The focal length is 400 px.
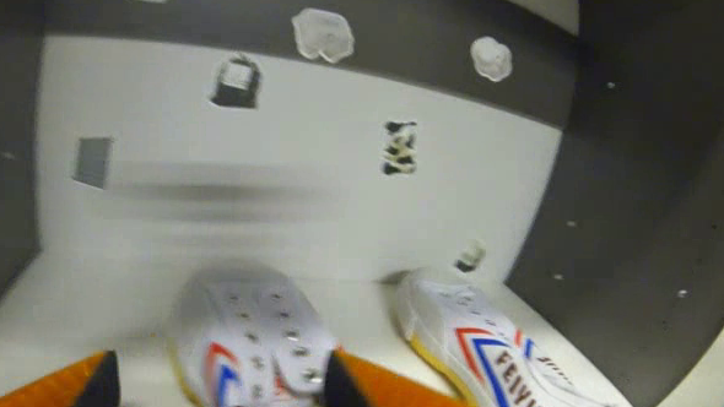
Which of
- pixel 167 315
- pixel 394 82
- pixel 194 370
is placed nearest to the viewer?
pixel 194 370

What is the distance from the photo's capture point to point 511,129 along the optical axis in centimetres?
36.5

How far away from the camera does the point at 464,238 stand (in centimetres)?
39.9

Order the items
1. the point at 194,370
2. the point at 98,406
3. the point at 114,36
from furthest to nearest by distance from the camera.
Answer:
1. the point at 114,36
2. the point at 194,370
3. the point at 98,406

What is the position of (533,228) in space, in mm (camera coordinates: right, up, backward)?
(201, -32, -421)

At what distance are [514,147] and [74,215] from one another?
0.407m

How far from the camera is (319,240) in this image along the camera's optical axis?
33.3cm

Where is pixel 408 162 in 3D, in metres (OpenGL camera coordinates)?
(0.040, 0.038, -0.332)

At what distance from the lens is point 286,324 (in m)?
0.206

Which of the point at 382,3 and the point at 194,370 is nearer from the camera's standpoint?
the point at 194,370

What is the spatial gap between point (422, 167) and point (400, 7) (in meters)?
0.150

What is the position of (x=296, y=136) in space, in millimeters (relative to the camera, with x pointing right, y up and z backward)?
(-47, 56, -285)

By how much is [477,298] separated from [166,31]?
0.315 meters

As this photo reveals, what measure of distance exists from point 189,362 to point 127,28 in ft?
0.793

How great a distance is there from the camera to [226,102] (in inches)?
9.98

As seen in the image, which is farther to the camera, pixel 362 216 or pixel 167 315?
pixel 362 216

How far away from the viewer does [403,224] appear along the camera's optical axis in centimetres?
36.0

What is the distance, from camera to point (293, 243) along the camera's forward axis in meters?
0.324

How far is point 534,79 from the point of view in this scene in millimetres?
354

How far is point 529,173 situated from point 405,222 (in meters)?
0.160

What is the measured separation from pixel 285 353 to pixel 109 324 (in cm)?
13.4

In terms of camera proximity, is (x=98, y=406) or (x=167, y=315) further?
(x=167, y=315)

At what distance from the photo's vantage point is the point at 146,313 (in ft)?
0.792
